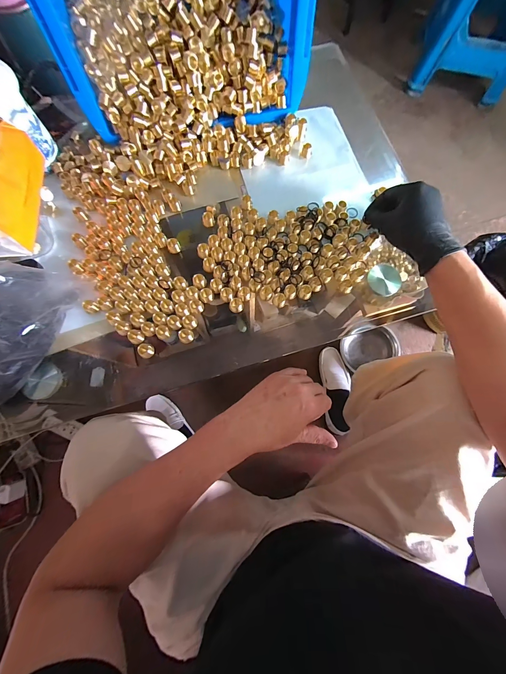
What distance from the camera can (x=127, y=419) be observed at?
371mm

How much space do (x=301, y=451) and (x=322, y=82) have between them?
95.8 centimetres

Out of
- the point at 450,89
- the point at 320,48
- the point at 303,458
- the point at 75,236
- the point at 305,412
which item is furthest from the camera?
the point at 450,89

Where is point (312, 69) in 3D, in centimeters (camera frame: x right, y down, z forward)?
(13.0, -58.6, 57.6)

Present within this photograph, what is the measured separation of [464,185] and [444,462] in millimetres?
1210

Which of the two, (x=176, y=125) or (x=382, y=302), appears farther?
(x=382, y=302)

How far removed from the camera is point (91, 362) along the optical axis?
85.4 centimetres

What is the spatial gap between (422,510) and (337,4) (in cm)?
200.7

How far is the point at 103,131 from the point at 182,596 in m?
0.698

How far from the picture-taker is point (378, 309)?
2.273 ft

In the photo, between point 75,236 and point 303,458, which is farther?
point 303,458

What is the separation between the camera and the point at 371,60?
145.9cm

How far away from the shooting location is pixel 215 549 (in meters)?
0.381

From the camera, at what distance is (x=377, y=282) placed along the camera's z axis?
432 mm

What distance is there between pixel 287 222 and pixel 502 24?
1680mm

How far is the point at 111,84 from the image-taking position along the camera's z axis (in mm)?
406

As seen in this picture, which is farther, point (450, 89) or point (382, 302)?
point (450, 89)

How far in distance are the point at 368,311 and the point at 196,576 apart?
0.638 metres

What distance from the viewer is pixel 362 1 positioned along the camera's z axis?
4.269ft

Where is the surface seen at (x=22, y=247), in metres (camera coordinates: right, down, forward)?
(-0.301, -0.116, 0.344)

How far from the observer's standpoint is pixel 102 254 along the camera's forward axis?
1.362 ft

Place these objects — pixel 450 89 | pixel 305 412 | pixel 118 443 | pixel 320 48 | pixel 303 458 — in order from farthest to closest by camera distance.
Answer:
pixel 450 89 → pixel 303 458 → pixel 320 48 → pixel 118 443 → pixel 305 412

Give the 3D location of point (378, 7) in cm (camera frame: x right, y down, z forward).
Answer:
(62.3, -163.8, 130.8)
